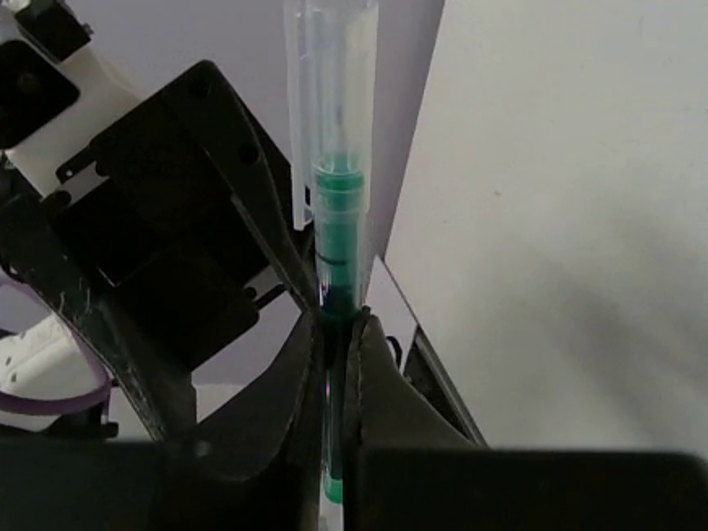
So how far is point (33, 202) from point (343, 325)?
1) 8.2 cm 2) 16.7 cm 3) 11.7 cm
2) 16.7 cm
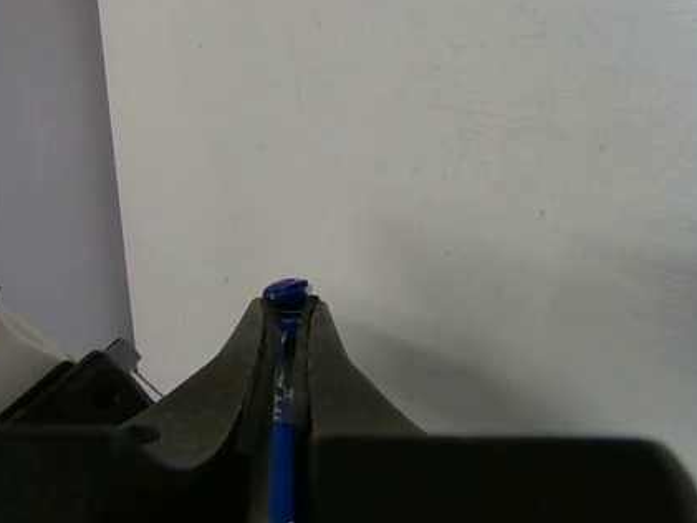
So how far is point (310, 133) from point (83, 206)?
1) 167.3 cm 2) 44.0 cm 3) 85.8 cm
2) 44.0 cm
